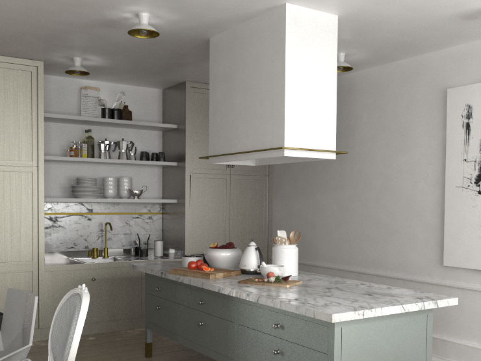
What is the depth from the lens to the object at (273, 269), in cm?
369.8
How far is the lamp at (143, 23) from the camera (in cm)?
360.3
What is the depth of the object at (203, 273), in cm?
385.4
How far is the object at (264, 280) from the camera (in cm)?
345.3
